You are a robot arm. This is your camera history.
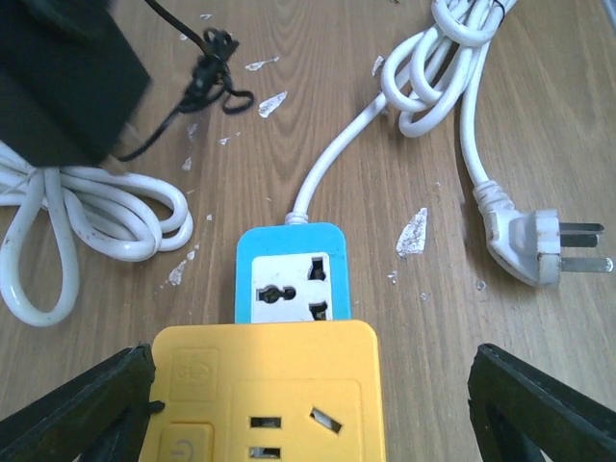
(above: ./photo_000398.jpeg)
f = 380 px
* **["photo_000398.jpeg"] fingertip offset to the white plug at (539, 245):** 9.5 centimeters right, 0.2 centimeters up and 6.6 centimeters forward
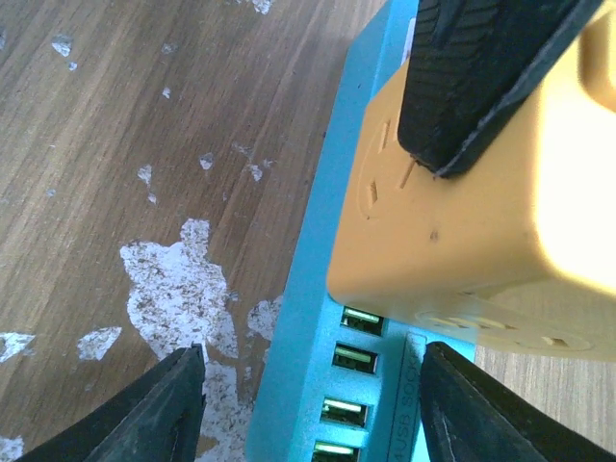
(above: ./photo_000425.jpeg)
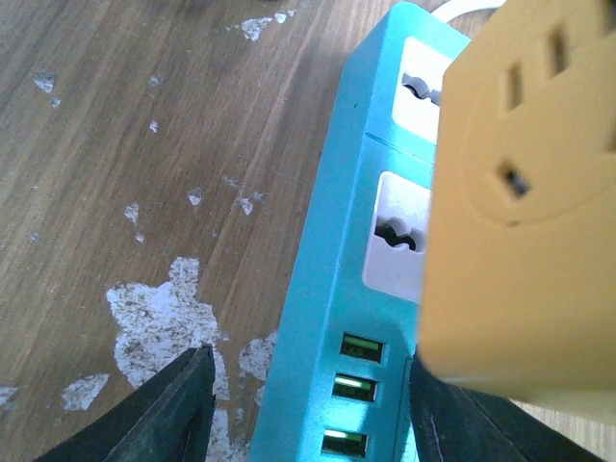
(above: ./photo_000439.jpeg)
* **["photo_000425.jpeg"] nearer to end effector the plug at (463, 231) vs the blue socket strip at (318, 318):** the blue socket strip
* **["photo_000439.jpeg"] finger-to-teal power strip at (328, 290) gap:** 2.1 centimeters
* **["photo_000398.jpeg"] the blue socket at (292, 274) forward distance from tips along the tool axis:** 6.7 centimeters
